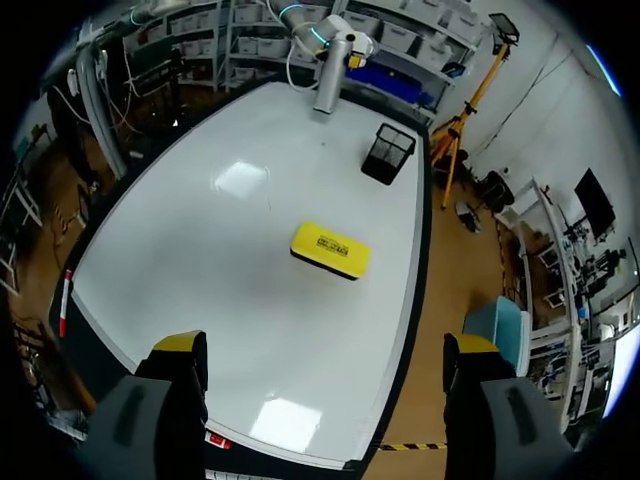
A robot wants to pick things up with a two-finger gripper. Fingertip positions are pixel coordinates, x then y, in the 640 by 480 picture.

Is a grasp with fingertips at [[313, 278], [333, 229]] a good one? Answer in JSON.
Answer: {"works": true}

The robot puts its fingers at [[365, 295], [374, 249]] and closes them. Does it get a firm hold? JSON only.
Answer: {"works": false, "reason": "slips"}

